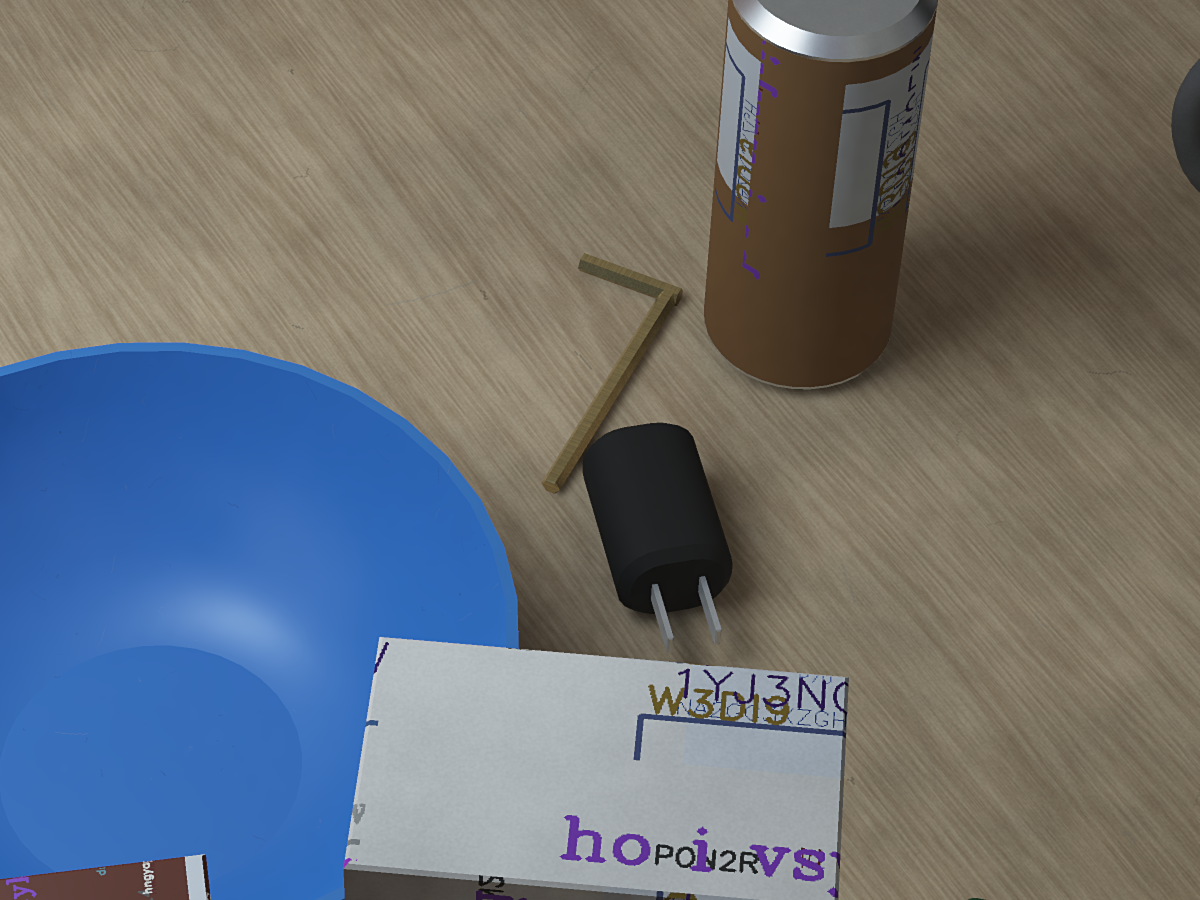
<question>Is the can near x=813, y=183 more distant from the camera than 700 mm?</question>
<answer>Yes</answer>
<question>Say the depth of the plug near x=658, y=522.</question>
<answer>912 mm</answer>
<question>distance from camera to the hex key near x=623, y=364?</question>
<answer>975 mm</answer>
